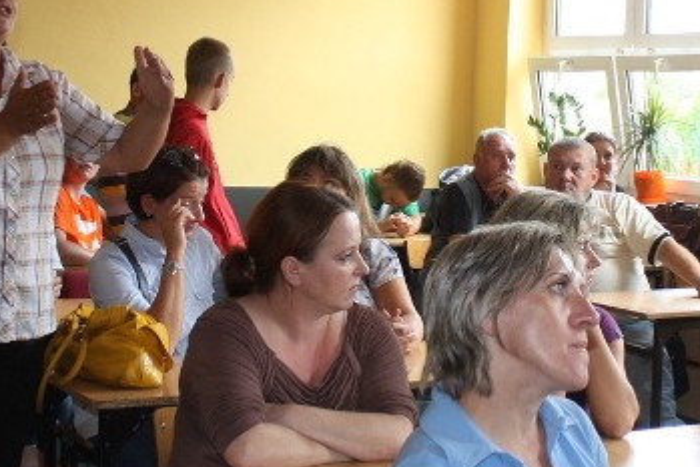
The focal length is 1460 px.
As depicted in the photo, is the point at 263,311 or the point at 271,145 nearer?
the point at 263,311

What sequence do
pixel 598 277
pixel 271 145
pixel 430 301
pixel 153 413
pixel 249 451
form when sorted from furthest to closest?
1. pixel 271 145
2. pixel 598 277
3. pixel 153 413
4. pixel 249 451
5. pixel 430 301

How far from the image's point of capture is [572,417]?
2.18 m

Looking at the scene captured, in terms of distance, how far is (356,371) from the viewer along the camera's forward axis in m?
3.00

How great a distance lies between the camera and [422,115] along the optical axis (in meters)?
9.01

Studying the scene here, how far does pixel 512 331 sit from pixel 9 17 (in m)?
1.69

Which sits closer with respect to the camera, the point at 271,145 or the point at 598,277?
the point at 598,277

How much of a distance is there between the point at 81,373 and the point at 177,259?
606 mm

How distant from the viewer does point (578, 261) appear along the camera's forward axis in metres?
2.18

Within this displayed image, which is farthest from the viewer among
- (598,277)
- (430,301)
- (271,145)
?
(271,145)

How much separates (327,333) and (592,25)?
5915mm

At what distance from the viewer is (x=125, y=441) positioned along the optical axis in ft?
11.7

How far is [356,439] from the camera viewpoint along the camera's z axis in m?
2.79

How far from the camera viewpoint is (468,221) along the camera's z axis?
6.03 m

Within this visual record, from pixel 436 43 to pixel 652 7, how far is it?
1.54 m

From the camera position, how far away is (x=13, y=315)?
330 centimetres

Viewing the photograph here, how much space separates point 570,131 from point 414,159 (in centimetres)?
107

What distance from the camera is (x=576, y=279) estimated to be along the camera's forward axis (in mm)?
2110

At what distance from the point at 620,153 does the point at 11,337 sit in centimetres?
533

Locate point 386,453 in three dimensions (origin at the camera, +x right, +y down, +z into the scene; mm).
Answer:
(70, 420, 2798)

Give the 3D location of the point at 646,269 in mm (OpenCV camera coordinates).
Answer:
(1330, 162, 6503)

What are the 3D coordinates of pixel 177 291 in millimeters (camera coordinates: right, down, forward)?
(-461, 155, 3963)

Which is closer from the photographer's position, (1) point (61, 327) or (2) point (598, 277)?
(1) point (61, 327)
